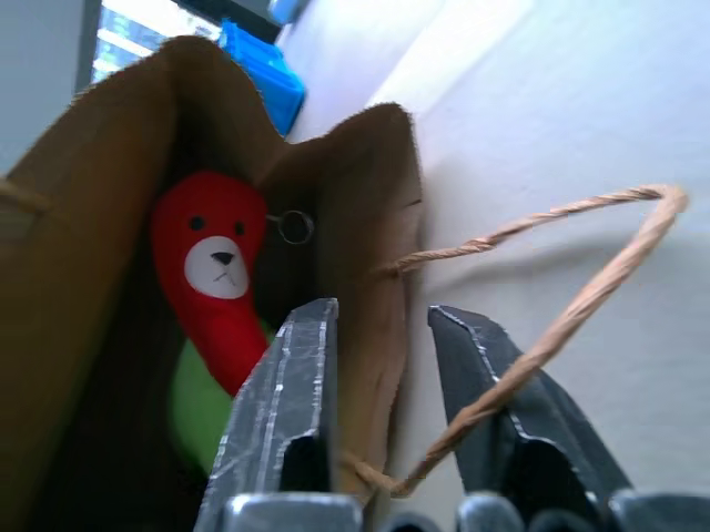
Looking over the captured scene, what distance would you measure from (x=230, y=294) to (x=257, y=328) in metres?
0.018

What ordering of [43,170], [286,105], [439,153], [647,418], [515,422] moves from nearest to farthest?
[515,422], [647,418], [43,170], [439,153], [286,105]

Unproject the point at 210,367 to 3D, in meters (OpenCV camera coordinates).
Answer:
(-0.054, 0.039, 0.169)

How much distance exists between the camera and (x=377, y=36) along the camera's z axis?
0.994 ft

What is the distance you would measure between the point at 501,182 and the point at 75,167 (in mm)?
136

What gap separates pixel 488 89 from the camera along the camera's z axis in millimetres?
171

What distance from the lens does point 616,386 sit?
98 mm

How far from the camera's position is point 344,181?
0.199 meters

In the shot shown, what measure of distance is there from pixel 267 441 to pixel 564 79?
140 millimetres

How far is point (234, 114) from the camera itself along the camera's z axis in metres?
0.169

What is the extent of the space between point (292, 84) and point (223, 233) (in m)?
0.283

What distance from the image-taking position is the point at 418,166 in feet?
0.568

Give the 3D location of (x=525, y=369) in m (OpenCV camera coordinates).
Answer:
(0.026, 0.015, 0.064)

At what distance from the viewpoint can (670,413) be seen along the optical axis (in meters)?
0.087

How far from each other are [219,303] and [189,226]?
0.111ft

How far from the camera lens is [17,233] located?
12.4cm

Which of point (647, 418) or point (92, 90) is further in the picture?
point (92, 90)

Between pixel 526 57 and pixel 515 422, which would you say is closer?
pixel 515 422

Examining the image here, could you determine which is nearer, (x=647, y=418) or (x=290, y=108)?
(x=647, y=418)

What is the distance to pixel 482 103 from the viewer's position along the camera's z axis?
0.566 feet

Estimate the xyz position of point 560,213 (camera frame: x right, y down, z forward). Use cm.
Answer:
(5.7, -1.4, 11.8)

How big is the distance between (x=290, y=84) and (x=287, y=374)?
0.396 m

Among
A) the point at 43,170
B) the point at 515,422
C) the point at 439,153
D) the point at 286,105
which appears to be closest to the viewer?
the point at 515,422
